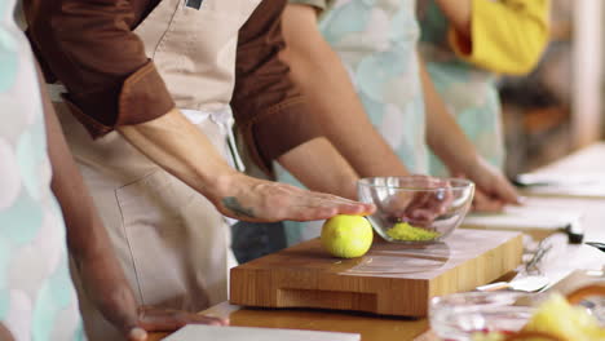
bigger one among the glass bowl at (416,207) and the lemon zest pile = The glass bowl.
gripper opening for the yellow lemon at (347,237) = 0.2 ft.
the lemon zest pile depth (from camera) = 6.2 ft.
